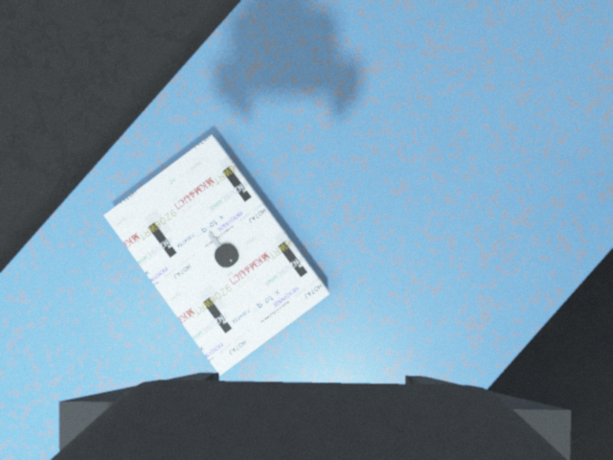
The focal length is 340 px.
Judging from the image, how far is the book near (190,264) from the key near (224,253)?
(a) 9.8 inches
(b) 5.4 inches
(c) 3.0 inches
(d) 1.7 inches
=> d
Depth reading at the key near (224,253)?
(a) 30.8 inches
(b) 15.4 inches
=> b
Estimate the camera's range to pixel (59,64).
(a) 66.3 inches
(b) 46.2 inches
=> b
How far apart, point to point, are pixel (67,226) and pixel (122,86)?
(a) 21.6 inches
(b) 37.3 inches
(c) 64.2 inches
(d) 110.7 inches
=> b
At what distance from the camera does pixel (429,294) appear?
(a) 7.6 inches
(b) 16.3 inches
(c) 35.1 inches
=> b
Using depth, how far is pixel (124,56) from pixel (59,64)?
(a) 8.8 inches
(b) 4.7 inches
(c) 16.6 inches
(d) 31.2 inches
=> a
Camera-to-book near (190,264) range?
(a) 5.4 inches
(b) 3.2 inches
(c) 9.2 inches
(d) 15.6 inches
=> d
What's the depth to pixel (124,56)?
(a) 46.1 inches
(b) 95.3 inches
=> a
